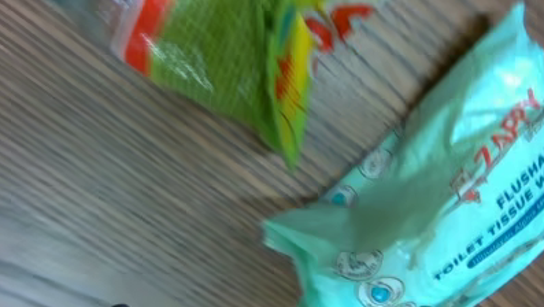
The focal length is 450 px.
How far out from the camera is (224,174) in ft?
0.533

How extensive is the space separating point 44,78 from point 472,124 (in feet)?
0.462

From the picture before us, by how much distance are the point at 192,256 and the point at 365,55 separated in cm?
9.7

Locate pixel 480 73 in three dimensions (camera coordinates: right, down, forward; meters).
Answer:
(0.065, -0.025, 0.140)

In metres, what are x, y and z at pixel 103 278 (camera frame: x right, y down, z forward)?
(-0.063, 0.047, 0.164)

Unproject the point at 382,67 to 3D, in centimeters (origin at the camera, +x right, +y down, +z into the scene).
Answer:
(4.0, -3.1, 16.2)

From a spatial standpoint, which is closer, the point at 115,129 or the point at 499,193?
the point at 499,193

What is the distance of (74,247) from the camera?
0.161 m

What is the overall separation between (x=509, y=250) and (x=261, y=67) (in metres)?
0.098

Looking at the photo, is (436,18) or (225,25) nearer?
(225,25)

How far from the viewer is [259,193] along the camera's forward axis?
0.165 metres

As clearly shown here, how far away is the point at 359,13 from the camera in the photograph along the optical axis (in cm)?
13.9

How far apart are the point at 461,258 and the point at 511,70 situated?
0.060m

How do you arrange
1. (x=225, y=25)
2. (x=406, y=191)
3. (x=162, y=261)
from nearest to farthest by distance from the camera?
(x=225, y=25) < (x=406, y=191) < (x=162, y=261)

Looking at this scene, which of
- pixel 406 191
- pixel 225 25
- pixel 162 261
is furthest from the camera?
pixel 162 261

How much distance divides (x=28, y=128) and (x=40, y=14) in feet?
0.126

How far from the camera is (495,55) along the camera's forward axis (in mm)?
140

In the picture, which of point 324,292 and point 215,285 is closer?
point 324,292

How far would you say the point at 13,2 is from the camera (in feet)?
0.480

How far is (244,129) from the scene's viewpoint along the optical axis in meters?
0.161

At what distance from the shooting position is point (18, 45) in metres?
0.149

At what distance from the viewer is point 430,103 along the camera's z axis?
0.150 metres
